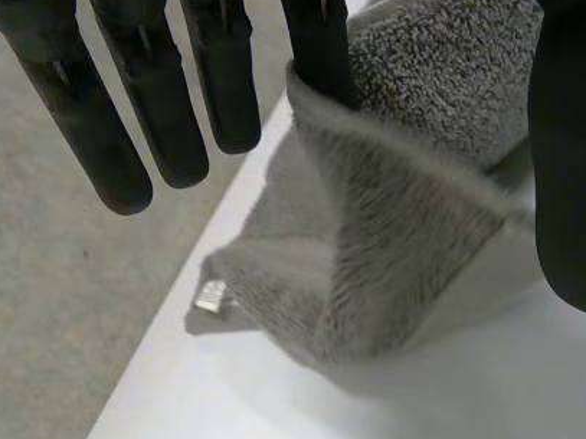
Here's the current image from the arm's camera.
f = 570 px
As the crow flies, the surface at (177, 269) to the surface at (121, 418) is 0.185 m.
Ranking the surface at (138, 311) and the surface at (121, 418) by depth, the farther comes out as the surface at (138, 311).
Between the surface at (170, 386) and the surface at (206, 203), the one lying at greater depth is the surface at (206, 203).
The distance from the camera to the surface at (206, 134) is 0.683 m.
